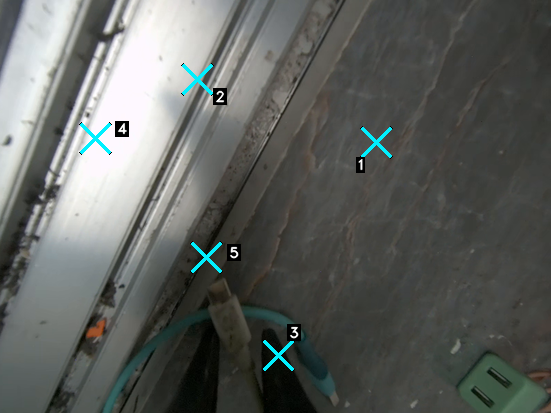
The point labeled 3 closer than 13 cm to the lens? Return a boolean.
true
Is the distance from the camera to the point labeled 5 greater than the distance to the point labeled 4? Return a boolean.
true
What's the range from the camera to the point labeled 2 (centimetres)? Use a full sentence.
The estimated depth of the point labeled 2 from the camera is 6.5 cm.
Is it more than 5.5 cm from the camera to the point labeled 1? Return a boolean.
true
